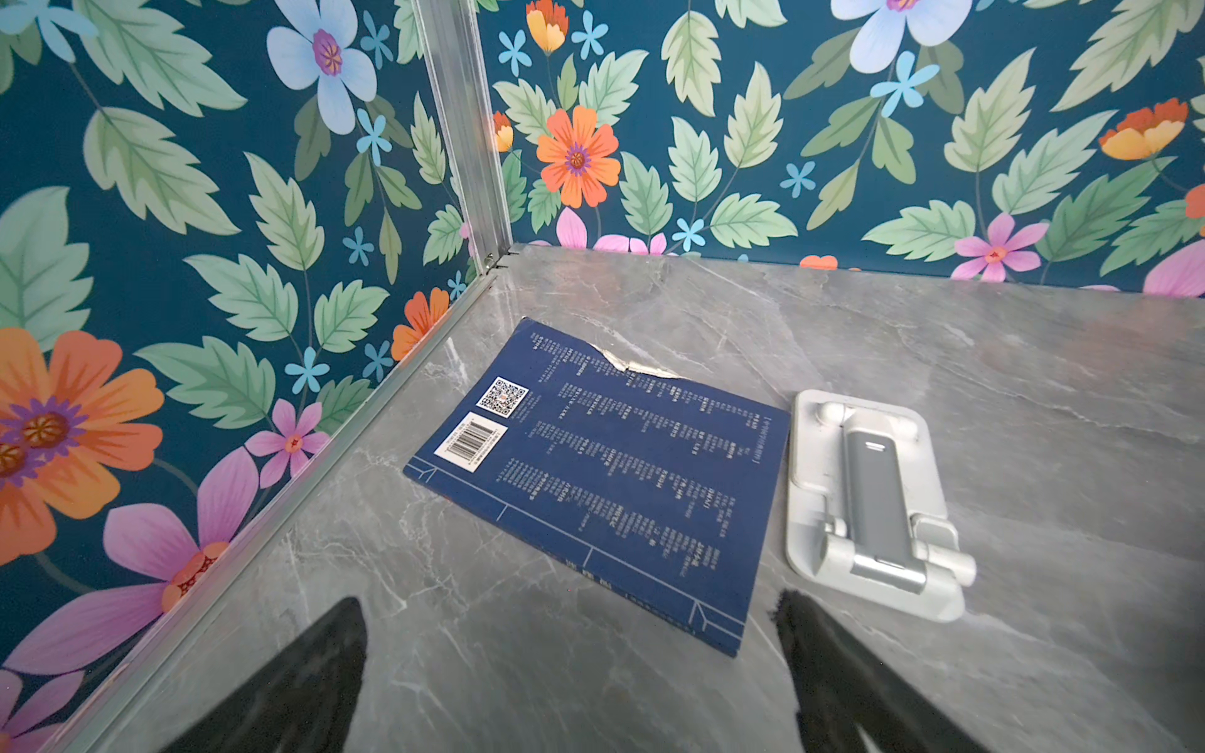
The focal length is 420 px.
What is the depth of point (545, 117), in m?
0.413
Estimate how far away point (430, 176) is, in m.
0.415
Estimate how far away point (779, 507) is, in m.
0.209
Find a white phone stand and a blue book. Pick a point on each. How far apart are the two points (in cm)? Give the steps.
White phone stand: pixel (868, 502), depth: about 18.5 cm
Blue book: pixel (607, 469), depth: about 22.5 cm
Difference across the image: about 11.2 cm
Depth difference = 22.5 - 18.5 = 4.0 cm
Total distance = sqrt(difference across the image^2 + depth difference^2) = sqrt(11.2^2 + 4.0^2) = 11.9 cm
